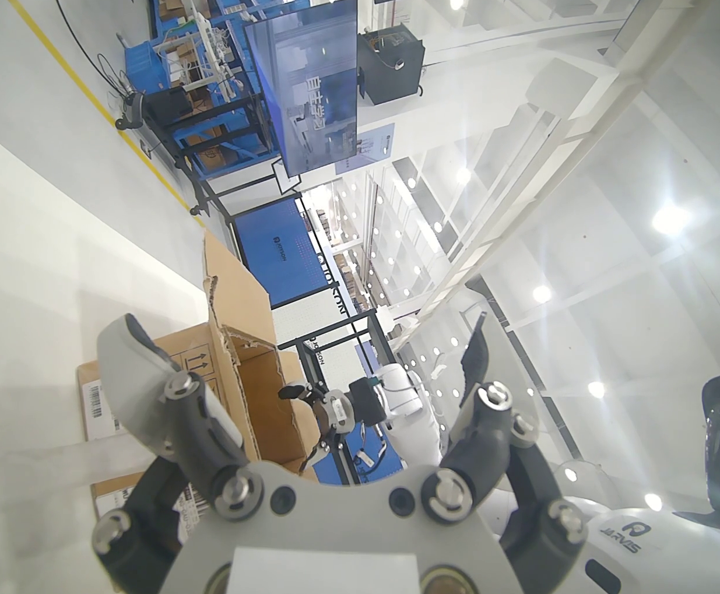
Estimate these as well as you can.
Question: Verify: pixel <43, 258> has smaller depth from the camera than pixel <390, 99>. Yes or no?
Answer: Yes

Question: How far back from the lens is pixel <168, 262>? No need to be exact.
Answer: Roughly 1.9 metres

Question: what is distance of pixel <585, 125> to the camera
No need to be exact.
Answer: Roughly 4.1 metres

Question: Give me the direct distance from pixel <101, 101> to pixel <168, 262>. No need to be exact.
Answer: Roughly 1.2 metres

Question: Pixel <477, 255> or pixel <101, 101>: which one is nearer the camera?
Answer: Pixel <101, 101>

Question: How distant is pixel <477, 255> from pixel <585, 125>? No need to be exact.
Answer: Roughly 2.6 metres

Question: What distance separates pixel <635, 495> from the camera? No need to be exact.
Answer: Roughly 4.0 metres

